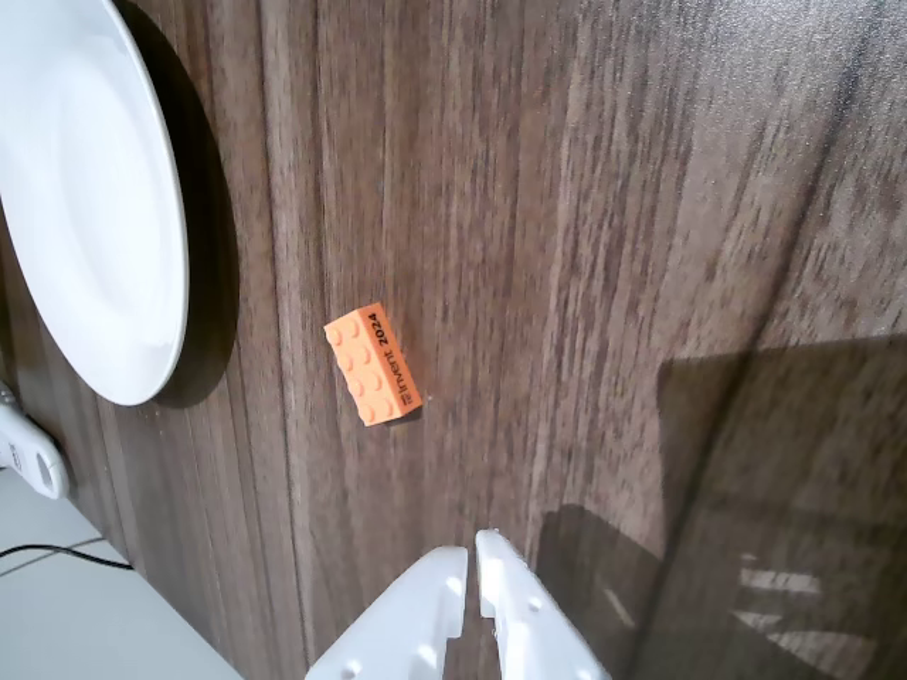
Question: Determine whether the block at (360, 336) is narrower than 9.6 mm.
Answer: No.

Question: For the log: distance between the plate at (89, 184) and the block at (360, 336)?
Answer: 188 mm.

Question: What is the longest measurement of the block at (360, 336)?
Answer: 36 mm.

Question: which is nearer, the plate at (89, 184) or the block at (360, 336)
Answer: The block.

